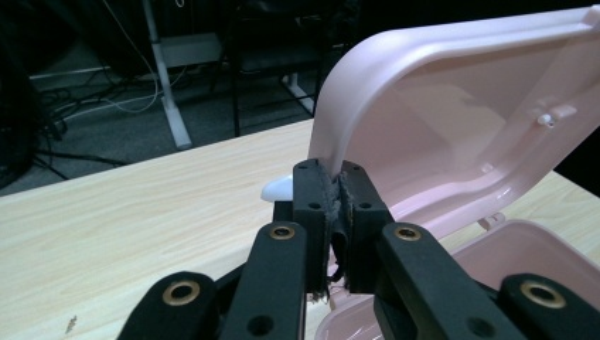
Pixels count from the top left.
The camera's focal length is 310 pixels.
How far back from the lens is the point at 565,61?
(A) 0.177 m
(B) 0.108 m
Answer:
A
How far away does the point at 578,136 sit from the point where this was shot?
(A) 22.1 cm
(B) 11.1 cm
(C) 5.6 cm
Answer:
A
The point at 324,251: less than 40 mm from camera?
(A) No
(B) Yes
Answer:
A
